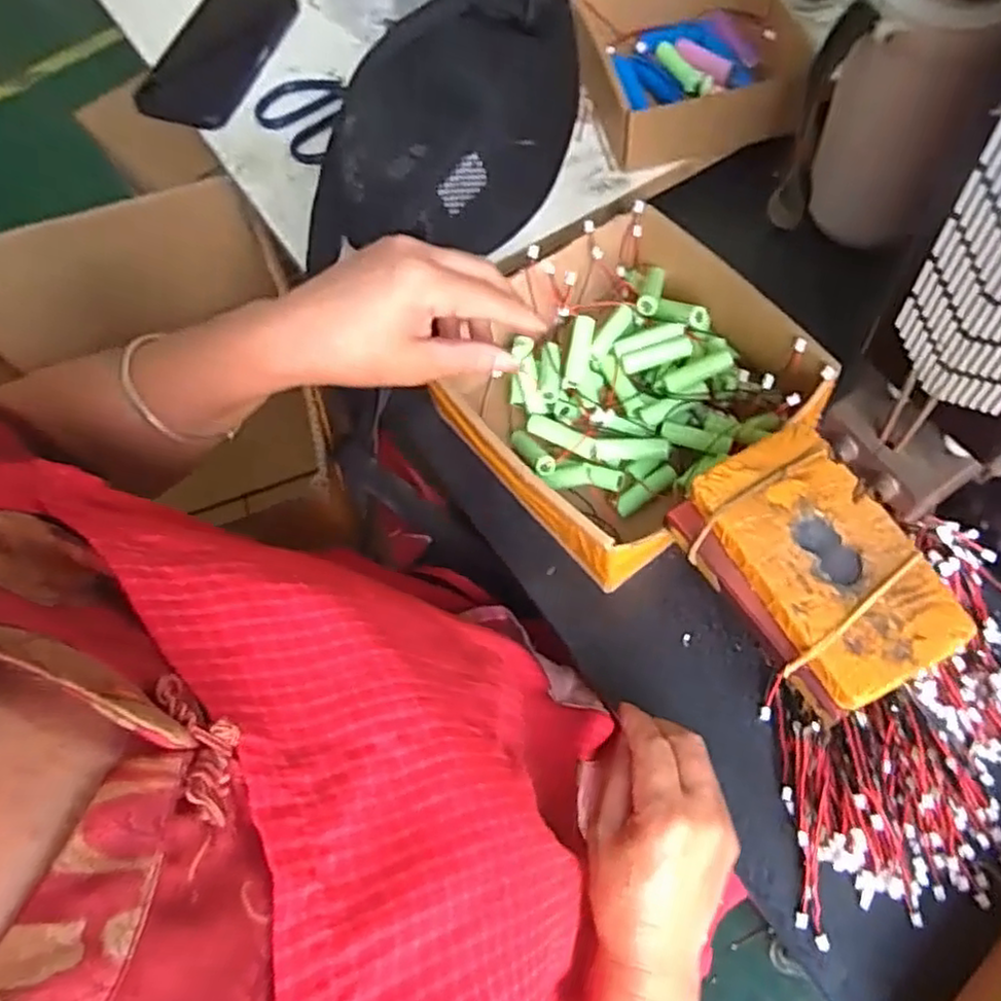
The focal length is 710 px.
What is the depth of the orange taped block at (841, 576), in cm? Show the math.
Edges: (725, 459), (905, 684)
Real span ≈ 15.7 cm
Span in the image = √((905 - 725)² + (684 - 459)²) = 288 px
Distance from the camera = focal length × real span / span in the image = 710 × 15.7 / 288 = 38.7 cm
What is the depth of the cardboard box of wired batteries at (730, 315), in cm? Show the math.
Edges: (516, 501), (747, 280)
Real span ≈ 21.7 cm
Span in the image = √((747 - 516)² + (501 - 280)²) = 320 px
Distance from the camera = focal length × real span / span in the image = 710 × 21.7 / 320 = 48.1 cm
